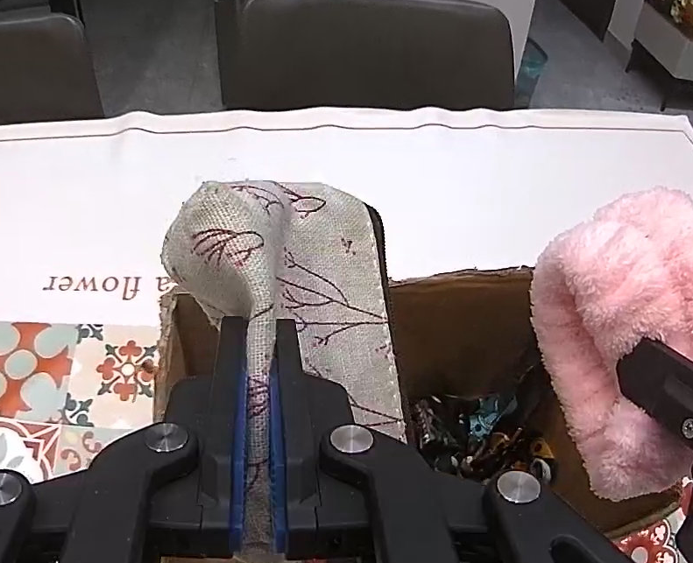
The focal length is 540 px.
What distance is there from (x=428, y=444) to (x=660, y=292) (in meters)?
0.225

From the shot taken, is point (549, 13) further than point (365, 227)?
Yes

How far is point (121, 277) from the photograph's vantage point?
44.5cm

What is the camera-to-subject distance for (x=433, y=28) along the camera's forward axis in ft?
2.074

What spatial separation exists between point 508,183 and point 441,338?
0.320 metres

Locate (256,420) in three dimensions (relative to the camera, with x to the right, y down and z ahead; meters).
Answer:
(-0.017, 0.028, 0.103)

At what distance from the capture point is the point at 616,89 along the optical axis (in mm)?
2275

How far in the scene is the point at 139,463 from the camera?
0.235 feet

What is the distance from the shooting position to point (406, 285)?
27.5 centimetres

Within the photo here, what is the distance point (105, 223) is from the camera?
481 millimetres

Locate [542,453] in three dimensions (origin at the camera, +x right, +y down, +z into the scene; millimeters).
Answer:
(134, 118, 334)

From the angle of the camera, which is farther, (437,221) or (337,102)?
(337,102)

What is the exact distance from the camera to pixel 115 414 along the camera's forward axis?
0.365 meters

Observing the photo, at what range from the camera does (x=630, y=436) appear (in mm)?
134

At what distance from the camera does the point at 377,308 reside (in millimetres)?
155

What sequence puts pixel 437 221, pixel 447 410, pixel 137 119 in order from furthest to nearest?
pixel 137 119, pixel 437 221, pixel 447 410

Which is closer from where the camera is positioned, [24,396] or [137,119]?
[24,396]

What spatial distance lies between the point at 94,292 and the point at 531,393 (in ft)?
1.165

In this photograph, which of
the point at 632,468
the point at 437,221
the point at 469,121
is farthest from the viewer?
the point at 469,121

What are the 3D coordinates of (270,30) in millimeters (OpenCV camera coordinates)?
(-88, -308, 607)

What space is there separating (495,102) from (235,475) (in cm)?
69.5

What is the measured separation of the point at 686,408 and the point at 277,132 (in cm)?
54.7

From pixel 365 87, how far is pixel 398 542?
2.136 ft
